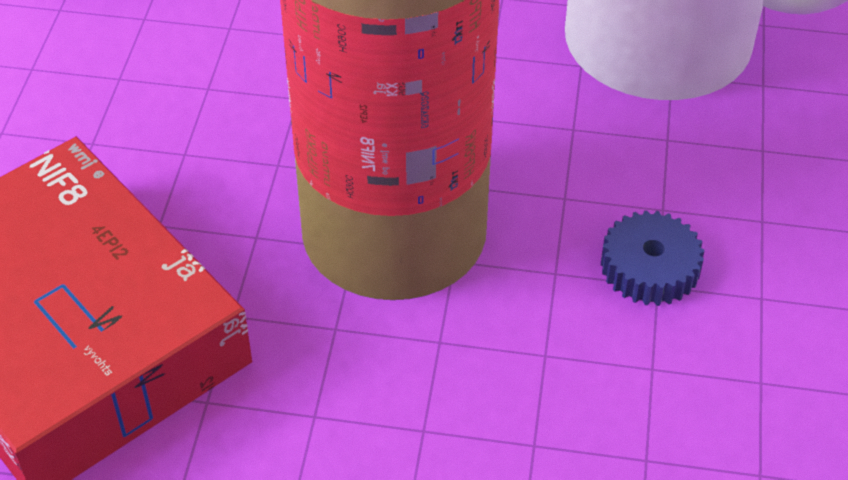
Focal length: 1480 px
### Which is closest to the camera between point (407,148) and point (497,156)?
point (407,148)

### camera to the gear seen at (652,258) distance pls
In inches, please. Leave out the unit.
18.1

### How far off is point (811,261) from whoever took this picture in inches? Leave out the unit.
18.5

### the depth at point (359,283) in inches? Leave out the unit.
17.9

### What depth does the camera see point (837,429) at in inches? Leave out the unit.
16.9

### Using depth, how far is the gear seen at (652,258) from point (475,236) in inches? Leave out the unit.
2.2

